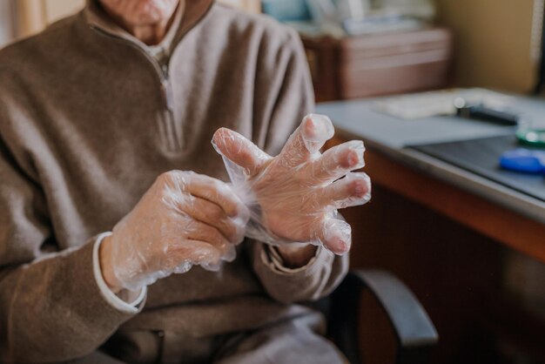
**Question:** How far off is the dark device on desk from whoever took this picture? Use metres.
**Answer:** 1.85 m

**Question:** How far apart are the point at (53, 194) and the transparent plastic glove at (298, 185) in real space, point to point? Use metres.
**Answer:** 0.41 m

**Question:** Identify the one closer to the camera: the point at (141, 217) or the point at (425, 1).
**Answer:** The point at (141, 217)

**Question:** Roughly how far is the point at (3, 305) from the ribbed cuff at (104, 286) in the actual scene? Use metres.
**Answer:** 0.18 m

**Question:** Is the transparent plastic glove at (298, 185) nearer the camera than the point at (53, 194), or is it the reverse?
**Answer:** The transparent plastic glove at (298, 185)

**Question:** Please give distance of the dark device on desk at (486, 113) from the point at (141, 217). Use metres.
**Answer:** 0.81 m

